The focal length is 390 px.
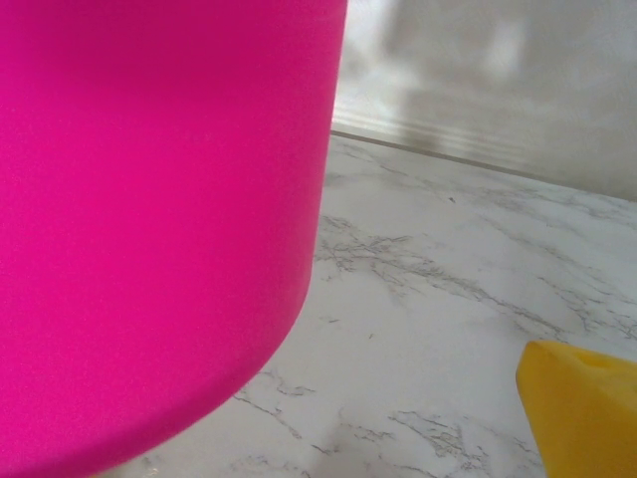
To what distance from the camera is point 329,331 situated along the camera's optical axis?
238 mm

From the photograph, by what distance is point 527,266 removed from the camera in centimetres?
31.7

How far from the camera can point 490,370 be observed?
0.231m

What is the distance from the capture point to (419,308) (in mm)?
263

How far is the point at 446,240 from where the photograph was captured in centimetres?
33.0

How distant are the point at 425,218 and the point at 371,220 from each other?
0.173 feet

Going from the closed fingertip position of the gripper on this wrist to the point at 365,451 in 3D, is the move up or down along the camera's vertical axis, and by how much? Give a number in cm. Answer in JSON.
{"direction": "down", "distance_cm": 7.3}

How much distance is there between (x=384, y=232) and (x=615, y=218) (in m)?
0.267

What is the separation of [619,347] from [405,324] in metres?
0.149

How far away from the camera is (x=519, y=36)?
0.386 m

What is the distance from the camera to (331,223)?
0.324 meters

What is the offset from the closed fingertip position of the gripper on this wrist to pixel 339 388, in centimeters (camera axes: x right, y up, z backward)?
(1.1, -5.2, -11.3)

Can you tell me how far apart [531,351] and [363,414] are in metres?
0.127

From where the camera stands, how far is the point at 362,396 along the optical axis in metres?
0.207

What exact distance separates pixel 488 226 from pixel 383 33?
22.9 cm

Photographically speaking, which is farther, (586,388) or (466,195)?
(466,195)

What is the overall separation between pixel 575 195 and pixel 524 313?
23.5cm

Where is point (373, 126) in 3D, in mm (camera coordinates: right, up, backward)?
(69, 134, -473)

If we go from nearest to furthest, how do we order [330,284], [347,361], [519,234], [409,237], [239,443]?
[239,443]
[347,361]
[330,284]
[409,237]
[519,234]

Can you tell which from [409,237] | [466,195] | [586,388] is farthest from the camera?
[466,195]

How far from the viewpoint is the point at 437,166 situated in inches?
17.20

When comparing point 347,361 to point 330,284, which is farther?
point 330,284

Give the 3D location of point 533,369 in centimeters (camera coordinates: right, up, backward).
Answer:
(5.1, -3.1, -9.1)

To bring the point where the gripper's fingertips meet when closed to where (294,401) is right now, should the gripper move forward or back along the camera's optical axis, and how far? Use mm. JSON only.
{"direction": "forward", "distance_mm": 104}

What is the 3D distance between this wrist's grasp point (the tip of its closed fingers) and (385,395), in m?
0.132

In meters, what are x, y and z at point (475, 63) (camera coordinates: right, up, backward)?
(0.167, 0.184, -0.408)

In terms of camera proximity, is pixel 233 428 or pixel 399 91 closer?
pixel 233 428
